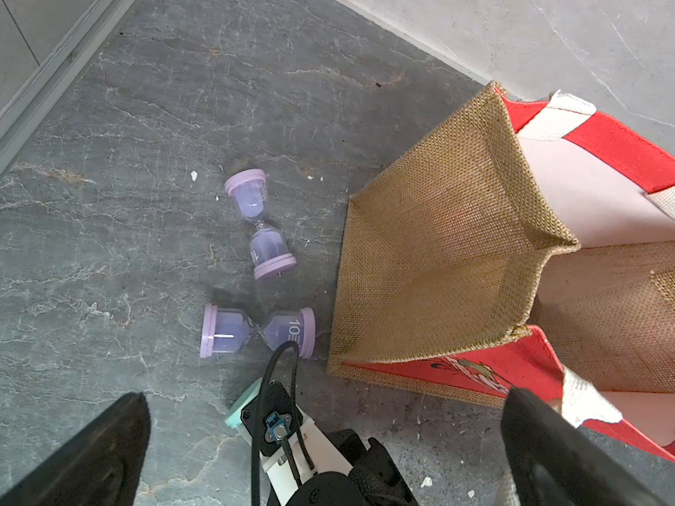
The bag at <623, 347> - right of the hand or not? Yes
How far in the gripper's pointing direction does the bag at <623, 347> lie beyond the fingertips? About 6 in
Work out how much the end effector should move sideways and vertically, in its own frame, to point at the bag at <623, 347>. 10 in right, 6 in down
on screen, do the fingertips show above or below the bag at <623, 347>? Below
